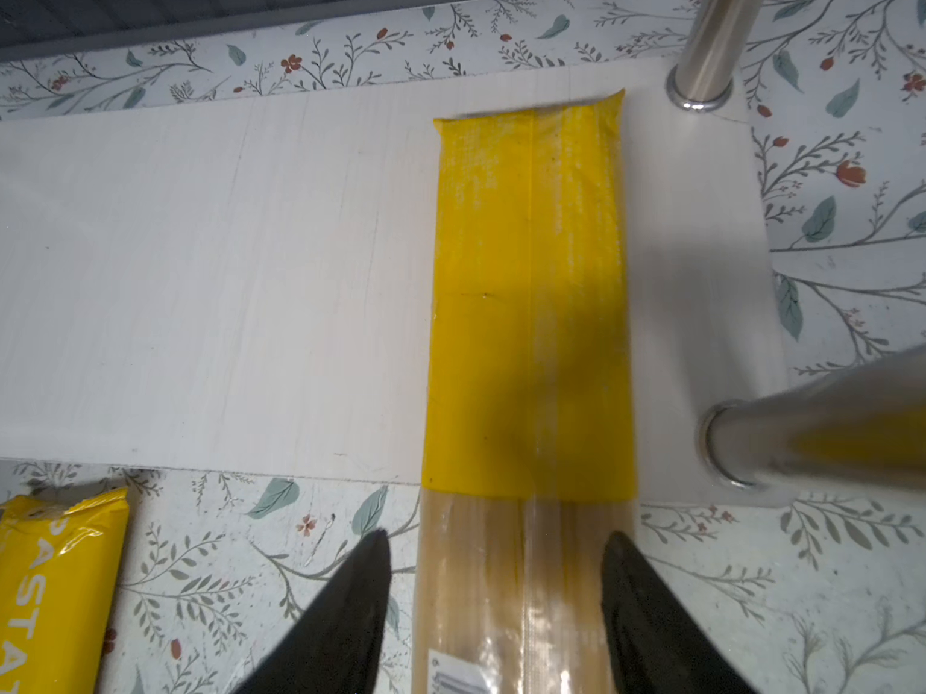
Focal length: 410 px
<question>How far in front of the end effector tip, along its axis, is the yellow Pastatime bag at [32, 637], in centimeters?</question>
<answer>Something like 5.5 centimeters.</answer>
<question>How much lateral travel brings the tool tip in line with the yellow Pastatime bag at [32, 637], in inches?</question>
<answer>9.5 inches left, roughly.</answer>
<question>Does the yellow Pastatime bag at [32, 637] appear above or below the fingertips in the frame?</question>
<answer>In the frame, the yellow Pastatime bag at [32, 637] is below the fingertips.</answer>
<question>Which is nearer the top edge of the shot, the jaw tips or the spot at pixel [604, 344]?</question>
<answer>The spot at pixel [604, 344] is nearer the top of the shot than the jaw tips.</answer>
